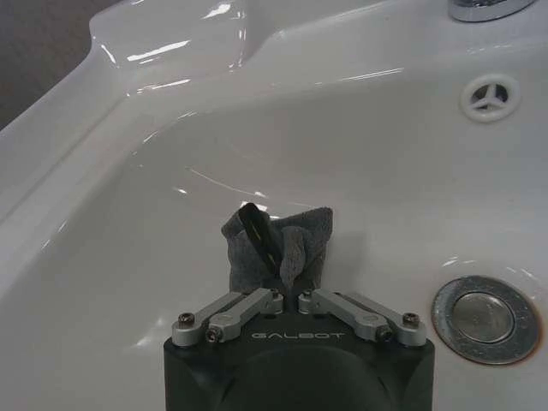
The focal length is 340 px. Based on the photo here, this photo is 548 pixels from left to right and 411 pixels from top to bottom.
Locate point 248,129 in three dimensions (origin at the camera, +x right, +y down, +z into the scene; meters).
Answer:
(-0.016, -0.061, 0.263)

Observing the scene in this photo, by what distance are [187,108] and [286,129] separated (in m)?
0.088

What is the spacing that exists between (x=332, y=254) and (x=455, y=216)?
0.293 feet

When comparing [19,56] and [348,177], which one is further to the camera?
[19,56]

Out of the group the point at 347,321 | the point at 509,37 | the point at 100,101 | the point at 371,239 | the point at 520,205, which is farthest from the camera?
the point at 100,101

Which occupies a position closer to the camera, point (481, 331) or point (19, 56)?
point (481, 331)

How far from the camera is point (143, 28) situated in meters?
0.330

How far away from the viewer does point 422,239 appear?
0.759 feet

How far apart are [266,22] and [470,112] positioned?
18.3 cm

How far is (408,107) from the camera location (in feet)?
0.676

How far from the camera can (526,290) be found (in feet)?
0.683

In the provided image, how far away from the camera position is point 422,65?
0.189 metres

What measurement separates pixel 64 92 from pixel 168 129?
143 millimetres

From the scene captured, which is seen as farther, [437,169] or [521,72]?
[437,169]

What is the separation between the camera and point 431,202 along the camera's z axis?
8.98 inches

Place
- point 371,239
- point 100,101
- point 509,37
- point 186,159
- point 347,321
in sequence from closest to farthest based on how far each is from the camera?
1. point 347,321
2. point 509,37
3. point 371,239
4. point 186,159
5. point 100,101

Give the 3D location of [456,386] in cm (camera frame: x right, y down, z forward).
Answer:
(11.3, 10.8, 19.8)

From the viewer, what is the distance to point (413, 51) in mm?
195

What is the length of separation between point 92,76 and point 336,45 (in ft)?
0.860

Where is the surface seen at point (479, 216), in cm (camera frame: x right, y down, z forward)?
(13.5, 0.6, 21.3)

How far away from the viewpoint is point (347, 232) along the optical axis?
25.5 centimetres

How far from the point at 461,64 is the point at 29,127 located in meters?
0.348

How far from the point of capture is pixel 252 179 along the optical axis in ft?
0.922
